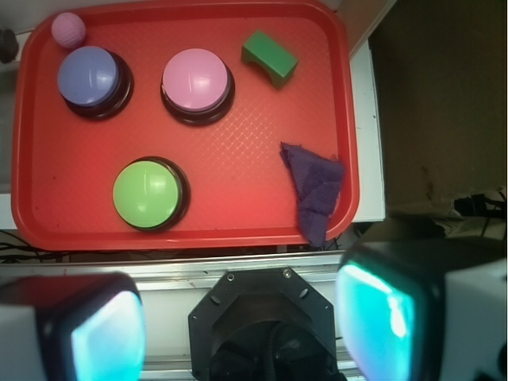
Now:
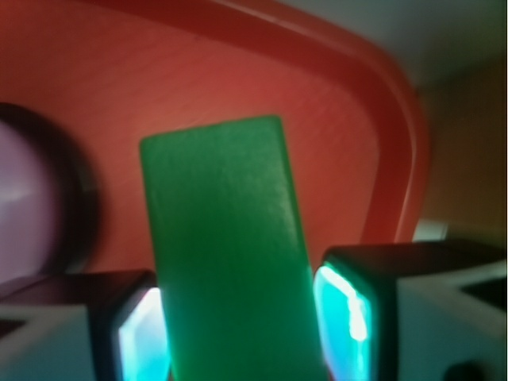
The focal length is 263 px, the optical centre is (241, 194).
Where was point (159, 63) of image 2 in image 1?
[235, 38]
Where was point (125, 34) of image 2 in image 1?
[220, 32]
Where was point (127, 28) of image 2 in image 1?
[220, 30]
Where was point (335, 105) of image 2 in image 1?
[305, 34]
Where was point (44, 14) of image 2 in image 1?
[187, 33]
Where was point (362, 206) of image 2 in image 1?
[330, 68]
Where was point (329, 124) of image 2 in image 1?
[305, 41]
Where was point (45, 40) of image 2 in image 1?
[191, 41]
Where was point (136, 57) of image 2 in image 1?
[226, 39]
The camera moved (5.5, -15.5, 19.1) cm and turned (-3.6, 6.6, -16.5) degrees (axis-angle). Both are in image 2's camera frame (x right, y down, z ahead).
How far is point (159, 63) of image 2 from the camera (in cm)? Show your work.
In image 1: (235, 38)
Lens distortion: small
Corrected for the turn = (235, 38) rotated by (3.6, -6.6, 16.5) degrees = (253, 16)
Parallax in x = 253 - 159 = 94 px
Pixels from centre = 253 - 241 = 12 px
Depth = (focal length · move right - pixels from centre · move ahead) / parallax = (263 · 5.5 - 12 · 19.1) / 94 = (1446.5 - 229.2) / 94 = 1217.3 / 94 = 12.9 cm
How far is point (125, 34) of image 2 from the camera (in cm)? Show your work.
In image 1: (220, 32)
Lens distortion: too large to triangulate
Depth ≈ 12.0 cm
